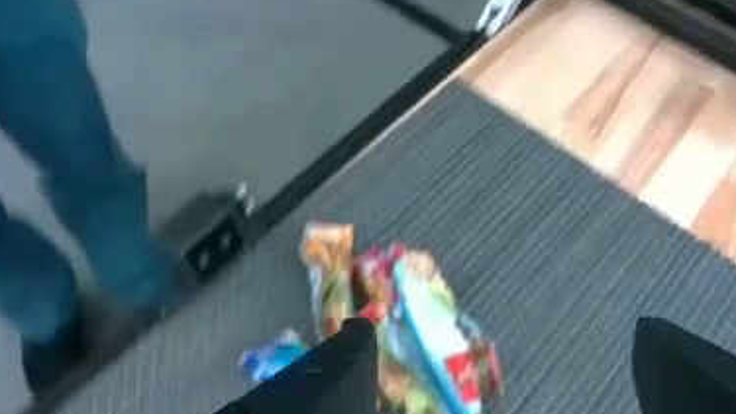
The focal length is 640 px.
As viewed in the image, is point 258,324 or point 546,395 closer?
point 546,395

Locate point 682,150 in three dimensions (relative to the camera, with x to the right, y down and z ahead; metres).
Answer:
(0.256, -0.047, 0.495)

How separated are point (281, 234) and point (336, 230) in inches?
1.64

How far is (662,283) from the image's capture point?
428 millimetres

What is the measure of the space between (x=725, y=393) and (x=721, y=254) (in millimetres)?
428

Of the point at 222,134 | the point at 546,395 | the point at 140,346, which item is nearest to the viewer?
the point at 546,395

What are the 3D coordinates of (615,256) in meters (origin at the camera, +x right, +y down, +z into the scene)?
(0.179, 0.035, 0.442)

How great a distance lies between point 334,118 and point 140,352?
4.061 feet

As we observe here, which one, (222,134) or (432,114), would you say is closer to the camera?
(432,114)

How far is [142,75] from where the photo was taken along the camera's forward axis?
171.1 cm

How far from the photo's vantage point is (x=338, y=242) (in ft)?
1.431

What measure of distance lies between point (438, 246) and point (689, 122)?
9.80 inches

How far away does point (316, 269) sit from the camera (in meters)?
0.427

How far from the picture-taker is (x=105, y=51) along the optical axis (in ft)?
5.765

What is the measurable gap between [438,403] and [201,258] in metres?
0.171

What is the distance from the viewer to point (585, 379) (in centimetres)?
39.3

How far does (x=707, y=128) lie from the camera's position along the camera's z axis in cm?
50.7

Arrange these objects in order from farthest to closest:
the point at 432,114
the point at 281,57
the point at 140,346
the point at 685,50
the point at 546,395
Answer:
the point at 281,57
the point at 685,50
the point at 432,114
the point at 140,346
the point at 546,395

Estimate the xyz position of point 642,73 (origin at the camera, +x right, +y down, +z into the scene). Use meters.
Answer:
(0.242, -0.118, 0.542)

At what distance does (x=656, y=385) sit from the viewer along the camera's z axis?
91 millimetres

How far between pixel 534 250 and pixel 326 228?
0.147 metres

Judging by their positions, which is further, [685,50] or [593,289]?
[685,50]

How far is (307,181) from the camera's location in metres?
0.486
